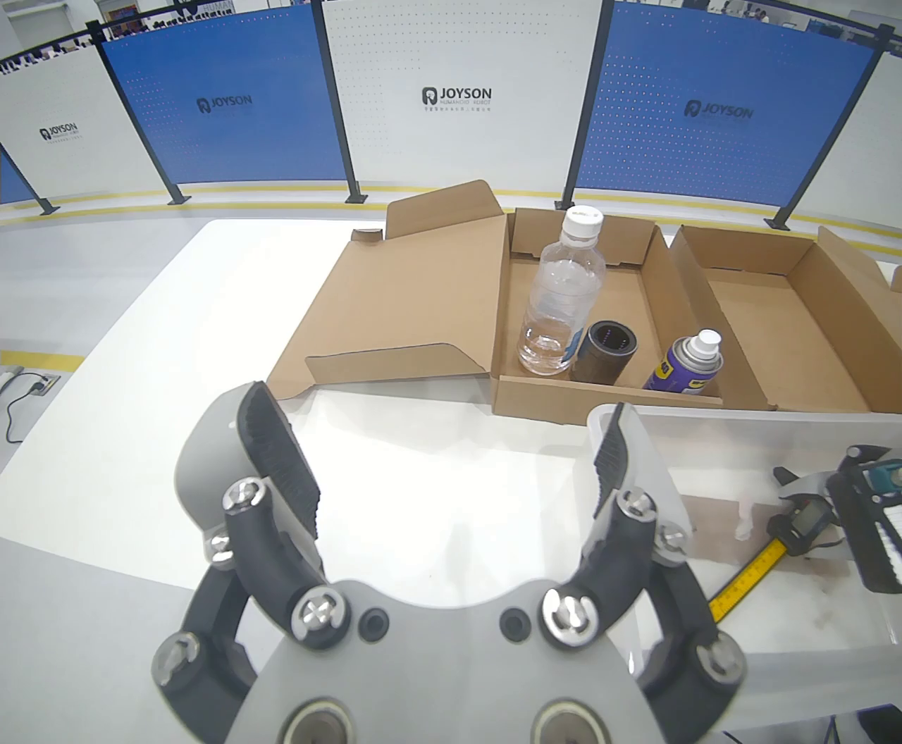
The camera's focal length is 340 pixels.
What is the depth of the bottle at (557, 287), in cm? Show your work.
Actual size ≈ 5.9 cm
Endpoints: (533, 281), (595, 299)
Size in pixels = √((595 − 533)² + (299 − 281)²) = 65 px
Depth = focal length × actual size / size in pixels = 340 × 5.9 / 65 = 30.9 cm
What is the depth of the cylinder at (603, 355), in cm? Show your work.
Actual size ≈ 4.8 cm
Endpoints: (581, 344), (625, 366)
Size in pixels = √((625 − 581)² + (366 − 344)²) = 49 px
Depth = focal length × actual size / size in pixels = 340 × 4.8 / 49 = 33.3 cm
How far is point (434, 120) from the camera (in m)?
2.013
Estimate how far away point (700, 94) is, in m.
1.692
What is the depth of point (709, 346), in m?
0.277
